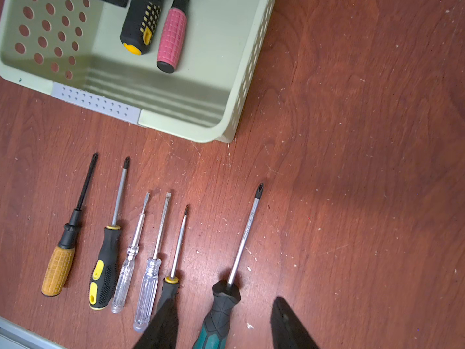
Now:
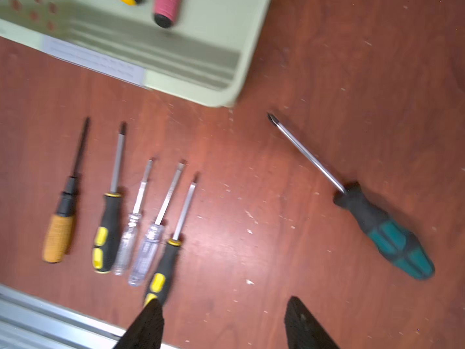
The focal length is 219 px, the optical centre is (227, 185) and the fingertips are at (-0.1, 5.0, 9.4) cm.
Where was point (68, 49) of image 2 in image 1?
[76, 94]
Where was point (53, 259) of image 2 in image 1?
[51, 292]
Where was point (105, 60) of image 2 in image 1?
[106, 103]
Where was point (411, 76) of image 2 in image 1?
[410, 109]
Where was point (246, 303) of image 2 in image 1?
out of view
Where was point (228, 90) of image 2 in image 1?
[219, 126]
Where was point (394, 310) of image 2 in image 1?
out of view
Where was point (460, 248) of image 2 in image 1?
out of view
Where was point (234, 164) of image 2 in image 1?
[232, 198]
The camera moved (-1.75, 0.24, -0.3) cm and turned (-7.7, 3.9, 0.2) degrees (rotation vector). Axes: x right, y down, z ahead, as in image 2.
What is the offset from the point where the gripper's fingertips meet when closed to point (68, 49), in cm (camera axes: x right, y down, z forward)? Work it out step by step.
Match in image 1: (76, 94)
Lens distortion: small
With the camera's turn undone = (76, 94) rotated by (7.7, -3.9, -0.2) degrees = (40, 52)
Shift in x = 40 − 68 = -28 px
Pixels from centre = 40 − 227 = -187 px
Depth = (focal length × move right − pixels from centre × move ahead) ÷ shift = (219 × (-1.75) − (-187) × (-0.3)) ÷ (-28) = (-383.25 − 56.1) ÷ (-28) = -439.35 ÷ (-28) = 15.7 cm
Right of the camera ≈ -11.4 cm
Down from the camera ≈ -9.1 cm
From the fingertips = (right, down, depth) − fingertips = (-11.4, -9.1, 15.7) − (-0.1, 5.0, 9.4) = (-11.3, -14.1, 6.3) cm
Between the fingers? no
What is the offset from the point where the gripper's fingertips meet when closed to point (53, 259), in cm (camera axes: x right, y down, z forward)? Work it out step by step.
Match in image 1: (51, 292)
Lens distortion: small
With the camera's turn undone = (51, 292) rotated by (7.7, -3.9, -0.2) degrees = (36, 263)
Shift in x = 36 − 53 = -17 px
Pixels from centre = 36 − 227 = -191 px
Depth = (focal length × move right − pixels from centre × move ahead) ÷ shift = (219 × (-1.75) − (-191) × (-0.3)) ÷ (-17) = (-383.25 − 57.3) ÷ (-17) = -440.55 ÷ (-17) = 25.9 cm
Right of the camera ≈ -20.6 cm
Down from the camera ≈ 8.1 cm
From the fingertips = (right, down, depth) − fingertips = (-20.6, 8.1, 25.9) − (-0.1, 5.0, 9.4) = (-20.5, 3.1, 16.5) cm
Between the fingers? no
